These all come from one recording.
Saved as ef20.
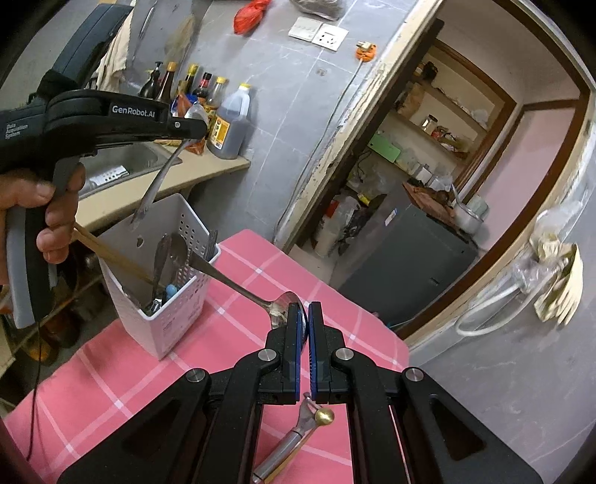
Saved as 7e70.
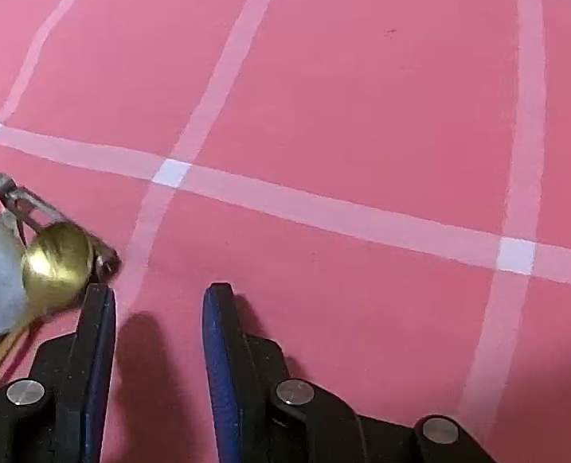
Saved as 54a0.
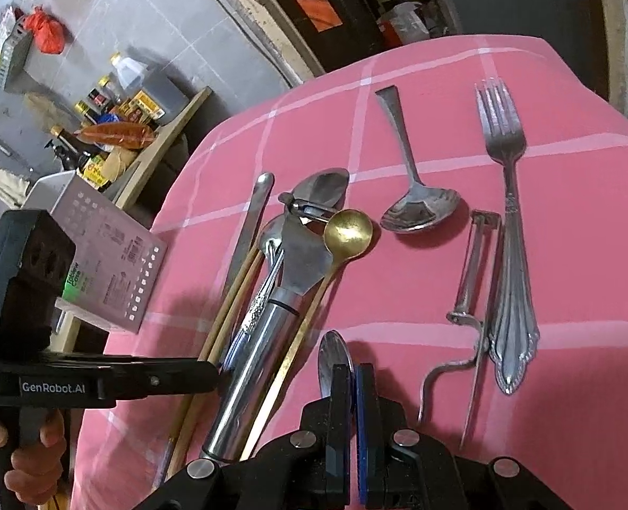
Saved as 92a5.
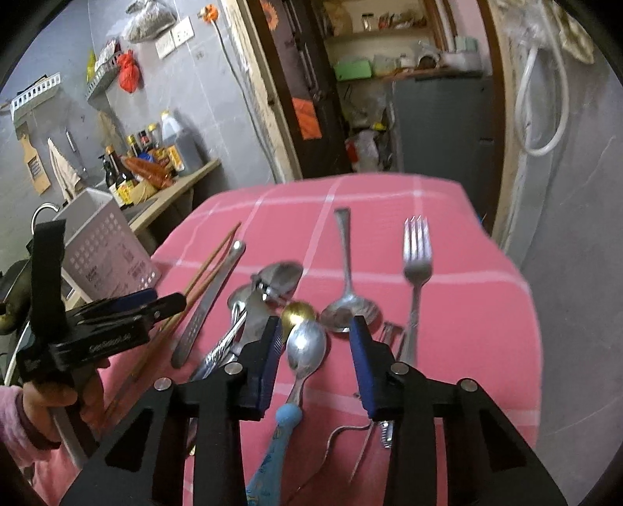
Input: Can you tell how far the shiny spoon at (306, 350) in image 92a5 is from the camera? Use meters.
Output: about 0.147 m
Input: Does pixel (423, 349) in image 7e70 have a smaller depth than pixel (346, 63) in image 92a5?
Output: yep
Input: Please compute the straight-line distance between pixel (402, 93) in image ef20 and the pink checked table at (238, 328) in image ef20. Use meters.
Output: about 1.967 m
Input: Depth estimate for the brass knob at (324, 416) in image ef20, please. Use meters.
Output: about 0.270 m
